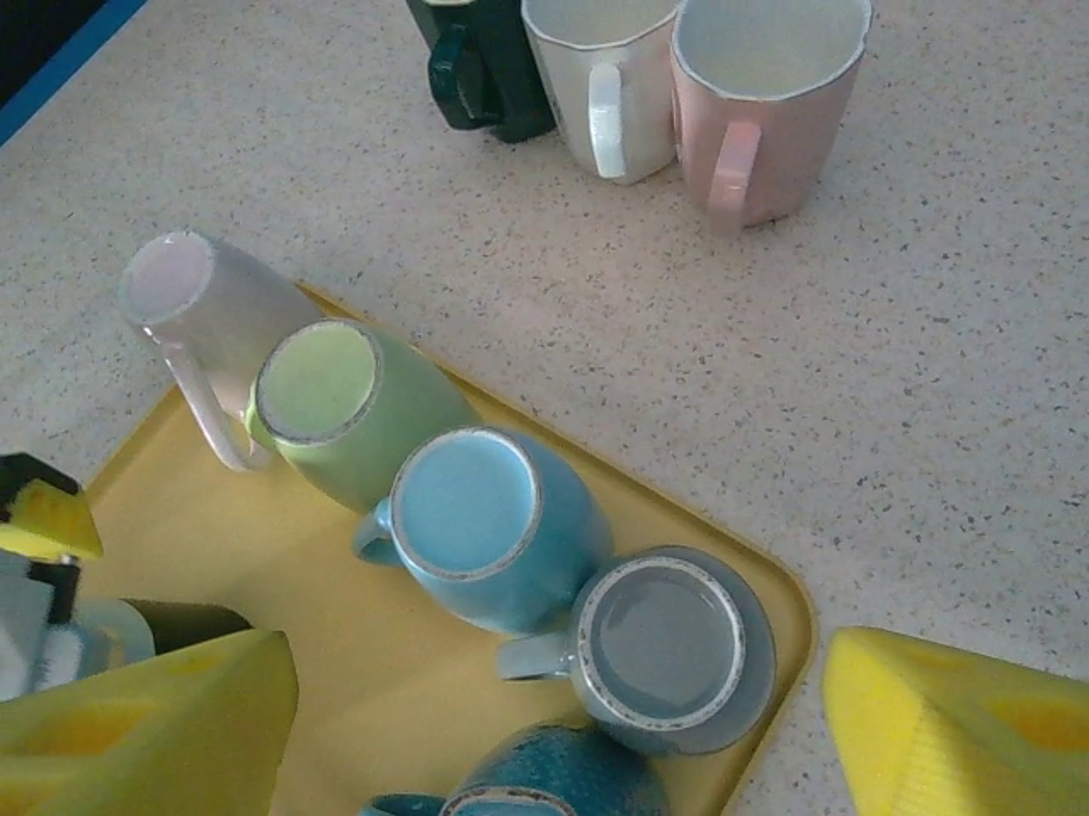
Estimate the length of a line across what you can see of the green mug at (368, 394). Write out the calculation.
Actual size ≈ 6.9 cm
Edges: (305, 477), (406, 346)
Size in the image = √((406 - 305)² + (477 - 346)²) = 165 px
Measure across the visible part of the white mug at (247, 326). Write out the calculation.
Actual size ≈ 8.0 cm
Edges: (174, 375), (300, 292)
Size in the image = √((300 - 174)² + (375 - 292)²) = 151 px
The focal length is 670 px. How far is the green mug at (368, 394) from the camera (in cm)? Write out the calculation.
Depth = focal length × actual size / size in the image = 670 × 6.9 / 165 = 28.0 cm
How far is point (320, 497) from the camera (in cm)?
36.6
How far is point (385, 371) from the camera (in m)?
0.267
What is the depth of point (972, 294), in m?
0.336
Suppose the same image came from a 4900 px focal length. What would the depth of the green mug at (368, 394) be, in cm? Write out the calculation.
Depth = focal length × actual size / size in the image = 4900 × 6.9 / 165 = 204.9 cm
